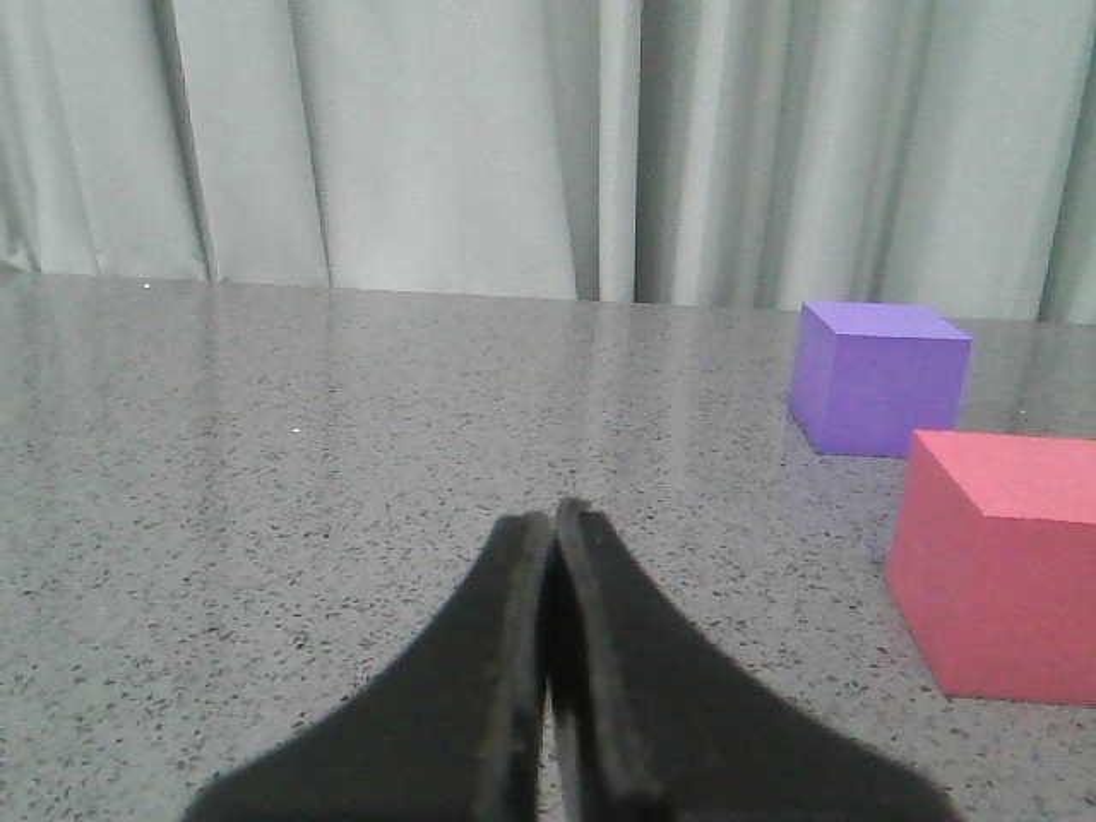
- required jaw opening for the purple block (centimeters): 8.0
- estimated depth of the purple block (centimeters): 38.4
